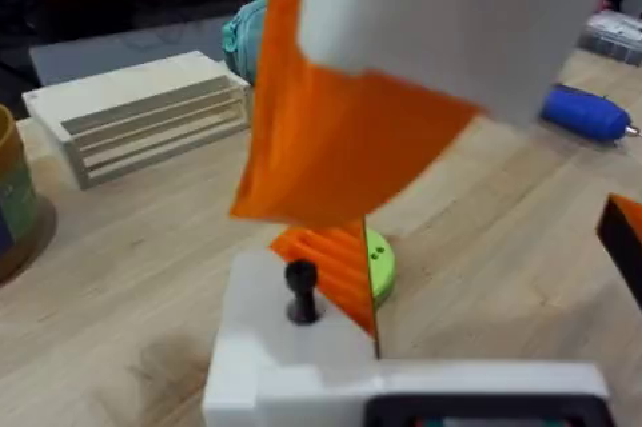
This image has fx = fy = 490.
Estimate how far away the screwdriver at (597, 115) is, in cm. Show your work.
True size ≈ 4.7 cm
Opposite edges: (587, 137), (605, 99)
Apparent size = √((605 - 587)² + (137 - 99)²) = 42 px
Depth = focal length × true size / apparent size = 490 × 4.7 / 42 = 54.8 cm
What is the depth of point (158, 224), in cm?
41.1
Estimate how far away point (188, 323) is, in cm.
33.6
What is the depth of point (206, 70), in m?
0.532
